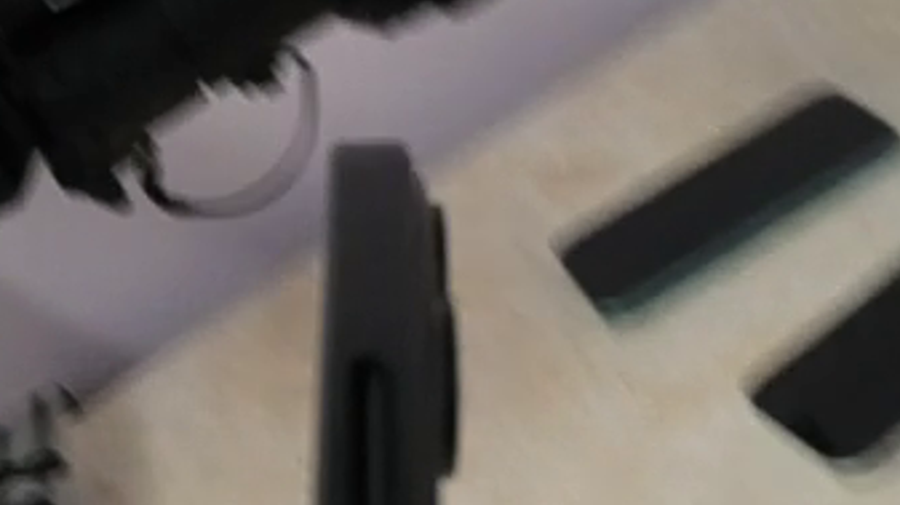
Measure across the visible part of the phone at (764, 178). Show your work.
Actual span ~ 14.7 cm
Edge pixels: (582, 290), (871, 113)
Span in the image = sqrt((871 - 582)**2 + (290 - 113)**2) = 339 px
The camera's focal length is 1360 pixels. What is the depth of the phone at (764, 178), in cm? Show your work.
Distance = focal length * actual span / span in the image = 1360 * 14.7 / 339 = 59.0 cm
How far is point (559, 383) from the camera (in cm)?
54.8
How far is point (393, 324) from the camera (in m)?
0.101
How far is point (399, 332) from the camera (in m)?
0.101
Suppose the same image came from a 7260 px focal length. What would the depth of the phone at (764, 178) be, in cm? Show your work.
Distance = focal length * actual span / span in the image = 7260 * 14.7 / 339 = 314.8 cm
